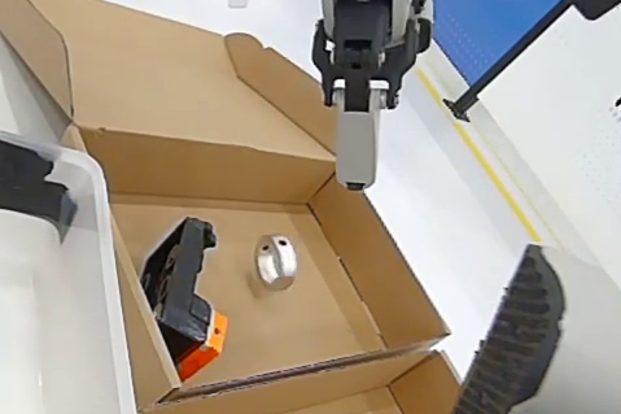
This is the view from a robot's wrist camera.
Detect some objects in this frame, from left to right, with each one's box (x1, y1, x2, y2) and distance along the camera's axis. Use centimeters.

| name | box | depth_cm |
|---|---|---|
| black plastic part | [141, 217, 218, 365] | 42.6 |
| silver metal ring | [254, 235, 298, 291] | 56.0 |

